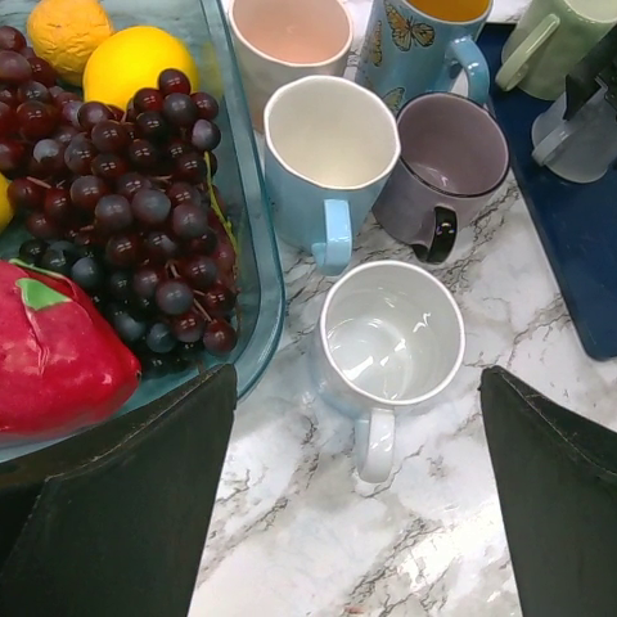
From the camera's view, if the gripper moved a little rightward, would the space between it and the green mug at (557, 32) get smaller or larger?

smaller

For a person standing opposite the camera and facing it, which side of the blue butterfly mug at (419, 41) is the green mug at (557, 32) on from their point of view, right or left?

left

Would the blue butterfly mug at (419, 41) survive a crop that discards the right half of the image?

no

